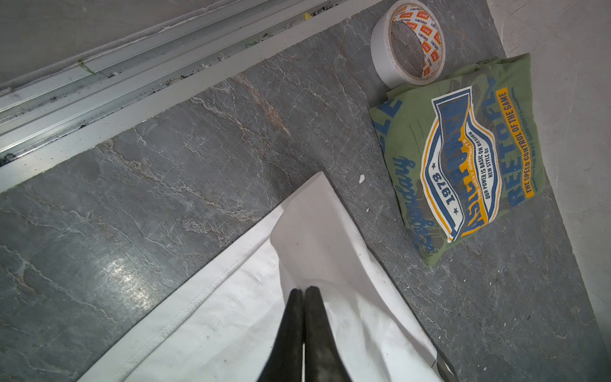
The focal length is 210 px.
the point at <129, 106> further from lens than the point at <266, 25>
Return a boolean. False
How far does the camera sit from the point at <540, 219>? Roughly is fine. It's about 14 inches away.
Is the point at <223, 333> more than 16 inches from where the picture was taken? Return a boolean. False
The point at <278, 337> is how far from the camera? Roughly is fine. Somewhere near 3 inches.
